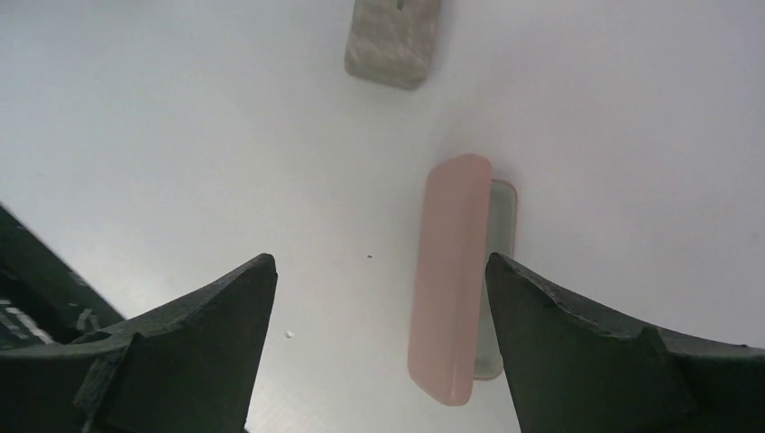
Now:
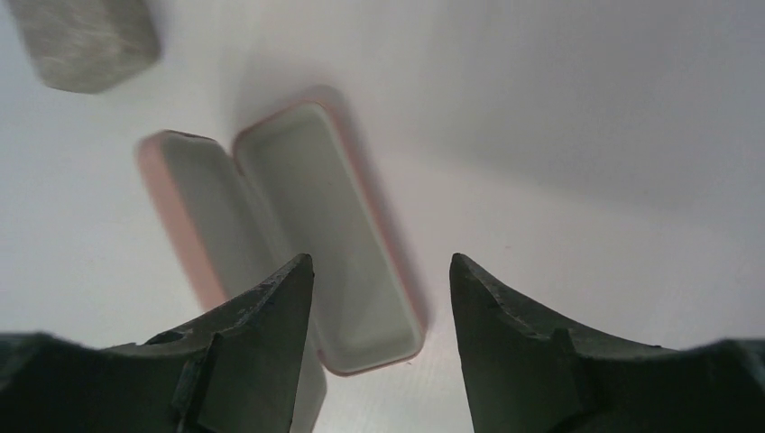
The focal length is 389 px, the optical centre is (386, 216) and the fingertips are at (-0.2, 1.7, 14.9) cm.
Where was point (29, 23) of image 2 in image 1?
[371, 16]
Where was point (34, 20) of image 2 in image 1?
[376, 17]
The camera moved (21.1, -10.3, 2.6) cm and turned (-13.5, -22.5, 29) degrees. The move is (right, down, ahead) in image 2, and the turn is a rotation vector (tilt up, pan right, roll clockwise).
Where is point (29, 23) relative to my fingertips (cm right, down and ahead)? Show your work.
Same point in image 1: (371, 16)
Lens distortion: small
Without the rotation = (371, 16) rotated by (13.5, 22.5, -29) degrees = (391, -119)
Parallax in x = 391 - 29 = 362 px
Pixels from centre = 391 - 386 = 5 px
Depth = (focal length * move right - pixels from centre * move ahead) / parallax = (389 * 21.1 - 5 * 2.6) / 362 = (8207.9 - 13) / 362 = 8194.9 / 362 = 22.6 cm
Right of the camera ~ -20.9 cm
Down from the camera ~ -11.3 cm
Offset = (right, down, depth) - fingertips = (-20.9, -11.3, 22.6) - (-0.2, 1.7, 14.9) = (-20.7, -13.0, 7.7) cm
Between the fingers? no
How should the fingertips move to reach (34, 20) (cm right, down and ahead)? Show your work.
Same point in image 1: (376, 17)
Lens distortion: small
Without the rotation = (376, 17) rotated by (13.5, 22.5, -29) degrees = (397, -122)
Parallax in x = 397 - 34 = 363 px
Pixels from centre = 397 - 386 = 11 px
Depth = (focal length * move right - pixels from centre * move ahead) / parallax = (389 * 21.1 - 11 * 2.6) / 363 = (8207.9 - 28.6) / 363 = 8179.3 / 363 = 22.5 cm
Right of the camera ~ -20.5 cm
Down from the camera ~ -11.5 cm
Offset = (right, down, depth) - fingertips = (-20.5, -11.5, 22.5) - (-0.2, 1.7, 14.9) = (-20.3, -13.2, 7.6) cm
Between the fingers? no
